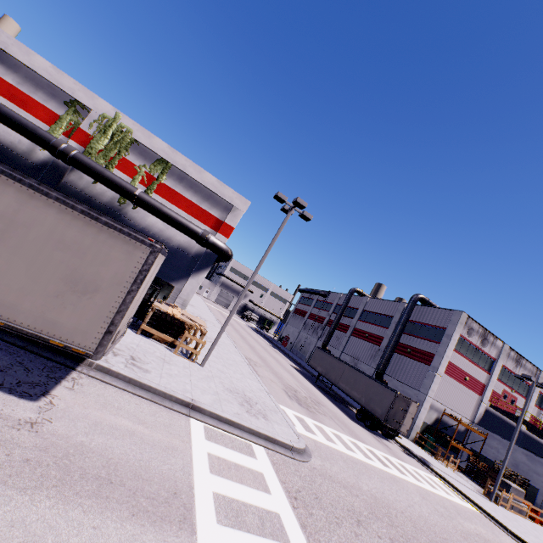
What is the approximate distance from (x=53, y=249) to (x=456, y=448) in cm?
4072

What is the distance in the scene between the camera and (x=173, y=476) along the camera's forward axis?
5949 mm

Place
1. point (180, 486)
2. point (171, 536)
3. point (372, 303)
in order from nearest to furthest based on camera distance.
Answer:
1. point (171, 536)
2. point (180, 486)
3. point (372, 303)

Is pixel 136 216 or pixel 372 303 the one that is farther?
pixel 372 303

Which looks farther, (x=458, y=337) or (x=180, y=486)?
(x=458, y=337)

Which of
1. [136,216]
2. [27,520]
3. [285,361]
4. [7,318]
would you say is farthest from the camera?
[285,361]

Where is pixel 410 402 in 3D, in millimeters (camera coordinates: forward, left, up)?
(22375, -11432, -10803)

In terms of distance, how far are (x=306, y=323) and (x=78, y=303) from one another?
55.3 m

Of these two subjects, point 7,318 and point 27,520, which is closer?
point 27,520

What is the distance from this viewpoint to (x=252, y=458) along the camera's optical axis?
27.7 ft

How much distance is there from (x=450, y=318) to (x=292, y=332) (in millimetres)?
35841

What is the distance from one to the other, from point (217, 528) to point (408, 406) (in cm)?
2187

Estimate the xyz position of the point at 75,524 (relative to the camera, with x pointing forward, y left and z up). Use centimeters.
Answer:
(399, 288, -373)

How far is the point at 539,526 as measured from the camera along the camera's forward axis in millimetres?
21500

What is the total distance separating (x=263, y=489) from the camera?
7.23m

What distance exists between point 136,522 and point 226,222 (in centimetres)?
1815

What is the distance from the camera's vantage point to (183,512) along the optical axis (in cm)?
521

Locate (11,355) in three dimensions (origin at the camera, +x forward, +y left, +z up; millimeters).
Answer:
(6918, 6626, -2129)

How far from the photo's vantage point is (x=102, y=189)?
18391mm

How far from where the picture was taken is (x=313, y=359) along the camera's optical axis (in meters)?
36.3

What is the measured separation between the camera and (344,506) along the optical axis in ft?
28.6

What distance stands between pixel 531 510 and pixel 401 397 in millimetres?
14456

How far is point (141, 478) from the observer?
5418mm
